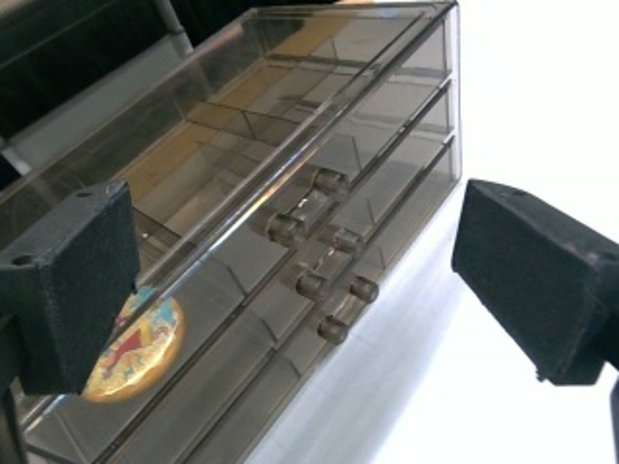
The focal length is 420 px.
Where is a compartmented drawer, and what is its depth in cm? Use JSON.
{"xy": [285, 151], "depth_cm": 14.6}
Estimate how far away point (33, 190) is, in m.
0.20
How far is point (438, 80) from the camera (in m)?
0.20
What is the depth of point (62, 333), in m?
0.07
